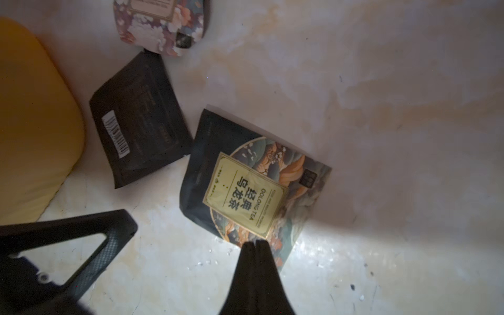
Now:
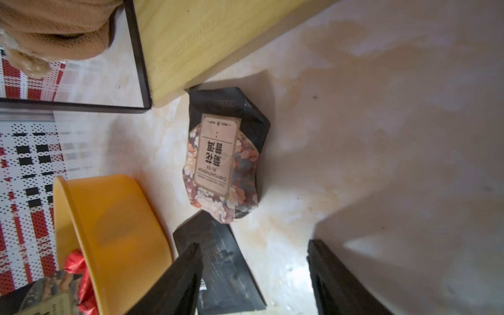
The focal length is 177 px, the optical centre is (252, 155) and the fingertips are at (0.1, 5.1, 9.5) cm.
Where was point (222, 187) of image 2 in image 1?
[165, 8]
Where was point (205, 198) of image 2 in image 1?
[141, 26]
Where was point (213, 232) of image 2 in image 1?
[146, 77]
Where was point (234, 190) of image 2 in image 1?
[178, 10]
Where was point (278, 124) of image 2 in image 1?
out of view
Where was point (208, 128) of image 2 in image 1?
out of view
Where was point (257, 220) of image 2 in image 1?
[198, 57]
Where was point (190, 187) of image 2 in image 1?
[123, 17]
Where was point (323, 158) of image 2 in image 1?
out of view
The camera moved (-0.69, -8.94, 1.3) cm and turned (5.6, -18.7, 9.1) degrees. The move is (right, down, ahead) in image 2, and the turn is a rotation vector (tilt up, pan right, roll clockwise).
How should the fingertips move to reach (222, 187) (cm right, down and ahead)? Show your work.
Same point in image 1: (165, 8)
Lens distortion: small, but non-square pixels can throw off triangulation
Depth: about 12.1 cm
Right of the camera: about -2.1 cm
Down from the camera: about 2.0 cm
From the fingertips = (right, down, depth) - fingertips = (-2.1, 2.0, 12.1) - (0.1, 5.1, 9.5) = (-2.2, -3.1, 2.6) cm
Between the fingers? no
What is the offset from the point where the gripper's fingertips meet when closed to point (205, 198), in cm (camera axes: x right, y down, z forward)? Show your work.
Same point in image 1: (141, 26)
Lens distortion: small, but non-square pixels can throw off triangulation
Depth: about 13.1 cm
Right of the camera: about -3.5 cm
Down from the camera: about 3.0 cm
From the fingertips = (right, down, depth) - fingertips = (-3.5, 3.0, 13.1) - (0.1, 5.1, 9.5) = (-3.6, -2.1, 3.6) cm
Between the fingers? no
